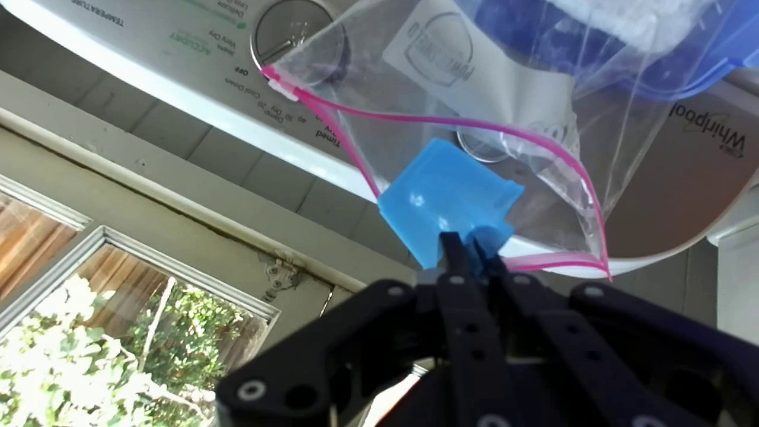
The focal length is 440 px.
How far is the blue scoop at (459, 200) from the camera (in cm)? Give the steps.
True span ≈ 4.6 cm
Endpoints: (412, 254), (488, 169)
Span in the image = √((488 - 412)² + (254 - 169)²) = 114 px
Depth = focal length × true span / span in the image = 440 × 4.6 / 114 = 17.8 cm
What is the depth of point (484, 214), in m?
0.168
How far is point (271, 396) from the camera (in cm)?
8.3
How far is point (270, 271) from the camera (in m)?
0.559
